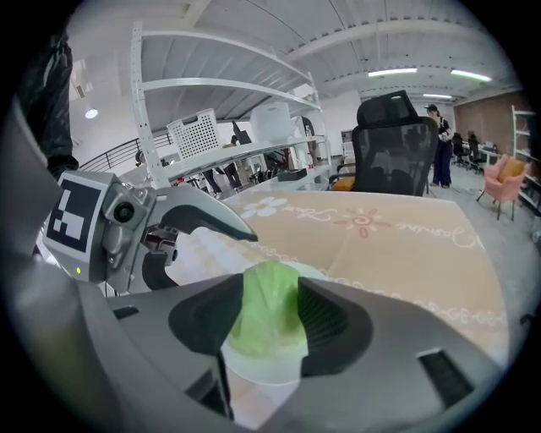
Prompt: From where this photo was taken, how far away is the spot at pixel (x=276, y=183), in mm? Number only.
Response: 1323

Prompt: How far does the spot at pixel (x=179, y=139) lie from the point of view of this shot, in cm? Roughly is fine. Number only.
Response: 49

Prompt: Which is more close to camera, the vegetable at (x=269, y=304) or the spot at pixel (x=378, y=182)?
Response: vegetable at (x=269, y=304)

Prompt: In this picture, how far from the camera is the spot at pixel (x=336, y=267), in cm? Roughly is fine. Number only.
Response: 17

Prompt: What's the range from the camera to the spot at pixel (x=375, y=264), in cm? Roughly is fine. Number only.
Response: 15

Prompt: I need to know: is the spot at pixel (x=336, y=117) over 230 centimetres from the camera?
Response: yep

